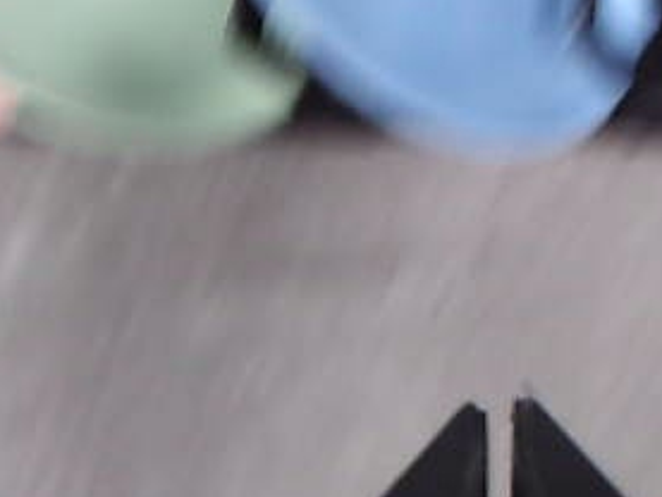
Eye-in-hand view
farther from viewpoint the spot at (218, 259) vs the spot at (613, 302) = spot at (218, 259)
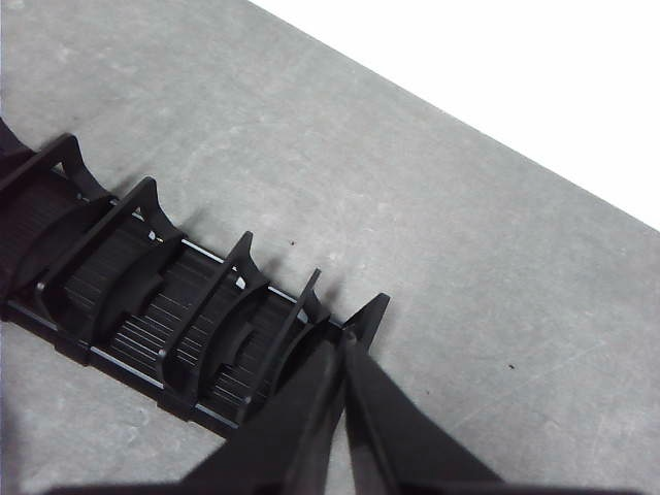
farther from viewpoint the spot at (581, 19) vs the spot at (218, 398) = spot at (581, 19)
